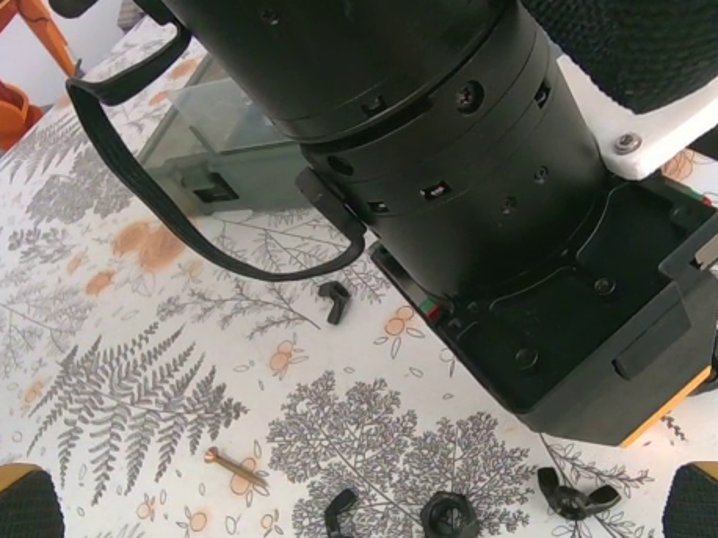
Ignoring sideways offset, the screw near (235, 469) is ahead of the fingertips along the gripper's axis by 13 cm.
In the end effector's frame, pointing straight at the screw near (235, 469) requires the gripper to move down.
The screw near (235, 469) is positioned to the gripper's left.
